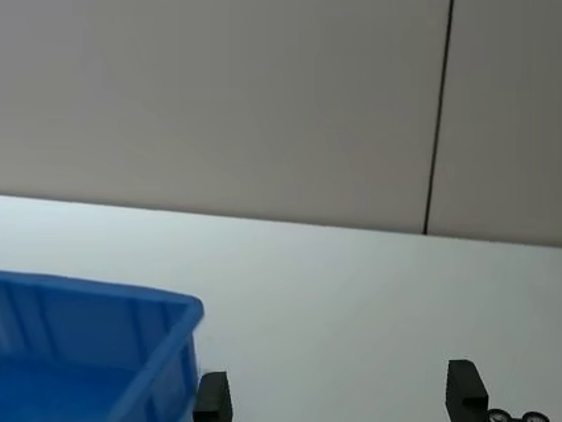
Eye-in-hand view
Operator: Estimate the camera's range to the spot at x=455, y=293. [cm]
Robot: The camera is 46.7 cm from the spot at x=455, y=293.
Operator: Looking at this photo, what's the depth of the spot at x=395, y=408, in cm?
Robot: Roughly 34.8 cm from the viewpoint.
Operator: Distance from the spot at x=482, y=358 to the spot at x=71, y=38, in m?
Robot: Roughly 0.523 m in a straight line.
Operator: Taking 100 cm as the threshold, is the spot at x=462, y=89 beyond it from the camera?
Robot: no
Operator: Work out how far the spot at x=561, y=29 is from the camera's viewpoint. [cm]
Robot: 45.6 cm, roughly.
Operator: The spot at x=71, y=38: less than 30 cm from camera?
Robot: no
